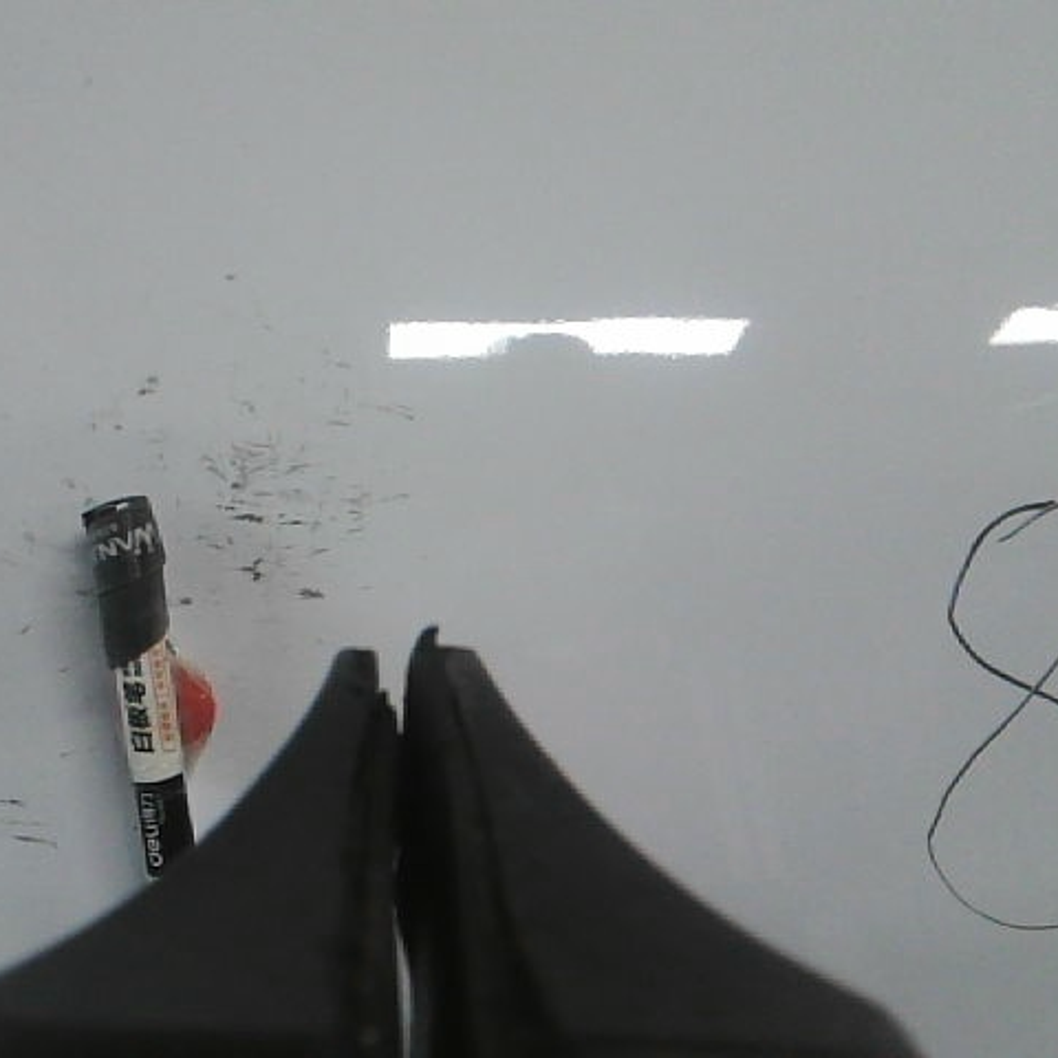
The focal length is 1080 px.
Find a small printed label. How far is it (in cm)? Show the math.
Position in the image: (142, 682)
Opposite edges: (142, 655), (156, 780)
Size in the image = sqrt((156 - 142)^2 + (780 - 655)^2) = 126 px
Actual size ≈ 3.7 cm
Distance = focal length * actual size / size in the image = 1080 * 3.7 / 126 = 31.7 cm
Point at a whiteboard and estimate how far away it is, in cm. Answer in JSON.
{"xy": [45, 258], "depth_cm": 32.4}
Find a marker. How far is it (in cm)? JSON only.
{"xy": [128, 552], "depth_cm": 30.5}
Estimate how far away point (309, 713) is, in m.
0.109
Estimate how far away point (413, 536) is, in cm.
33.9
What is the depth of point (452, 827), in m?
0.087
